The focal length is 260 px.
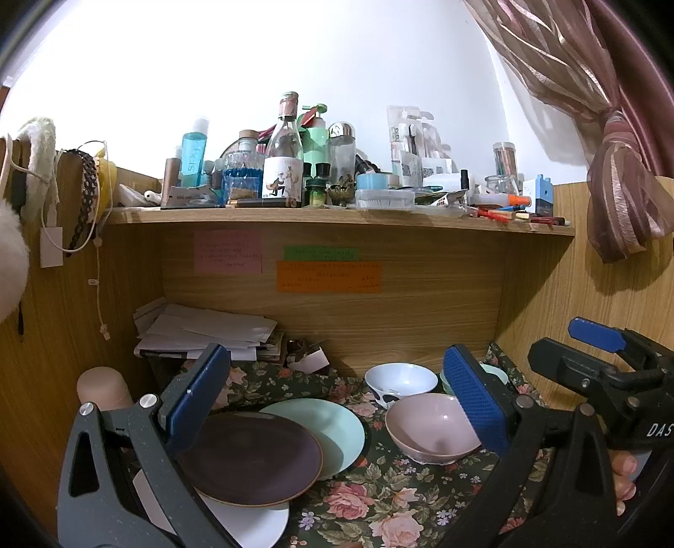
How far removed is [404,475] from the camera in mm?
254

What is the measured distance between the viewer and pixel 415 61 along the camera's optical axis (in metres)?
0.449

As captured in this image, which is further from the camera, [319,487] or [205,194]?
[205,194]

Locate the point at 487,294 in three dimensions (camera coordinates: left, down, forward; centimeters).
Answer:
(-35.5, 5.4, 53.3)

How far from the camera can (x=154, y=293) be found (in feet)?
1.399

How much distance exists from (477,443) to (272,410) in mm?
325

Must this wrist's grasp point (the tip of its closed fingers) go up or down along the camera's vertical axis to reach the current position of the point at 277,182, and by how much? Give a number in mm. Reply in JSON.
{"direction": "up", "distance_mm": 140}

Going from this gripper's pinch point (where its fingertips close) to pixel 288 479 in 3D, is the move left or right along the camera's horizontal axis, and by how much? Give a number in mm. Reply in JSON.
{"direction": "left", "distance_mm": 56}

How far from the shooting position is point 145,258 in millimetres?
393

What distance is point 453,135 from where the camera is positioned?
0.487 m

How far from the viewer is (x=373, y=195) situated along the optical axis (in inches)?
9.90

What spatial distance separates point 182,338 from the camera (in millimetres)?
348

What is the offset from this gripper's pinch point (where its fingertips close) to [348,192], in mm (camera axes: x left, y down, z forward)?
(-15, -136, 188)

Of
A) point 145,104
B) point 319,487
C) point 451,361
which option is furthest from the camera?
point 145,104

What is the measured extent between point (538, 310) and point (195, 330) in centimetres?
64.5

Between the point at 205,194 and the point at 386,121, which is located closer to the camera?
the point at 205,194

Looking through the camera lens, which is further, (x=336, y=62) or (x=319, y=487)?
(x=336, y=62)

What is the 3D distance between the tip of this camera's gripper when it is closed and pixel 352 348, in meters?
0.413

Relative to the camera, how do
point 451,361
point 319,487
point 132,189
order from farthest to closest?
point 132,189
point 319,487
point 451,361

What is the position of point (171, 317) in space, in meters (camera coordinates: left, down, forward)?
(0.304, 0.083, 0.399)

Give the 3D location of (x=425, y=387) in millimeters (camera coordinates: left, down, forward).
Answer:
(-174, 226, 451)

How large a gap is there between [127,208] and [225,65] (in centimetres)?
43.1

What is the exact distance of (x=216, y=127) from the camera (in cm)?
43.9

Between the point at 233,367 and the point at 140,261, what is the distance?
0.263 meters

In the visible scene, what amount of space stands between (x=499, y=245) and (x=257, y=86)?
654 mm

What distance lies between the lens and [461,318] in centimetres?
53.7

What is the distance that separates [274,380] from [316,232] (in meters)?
0.275
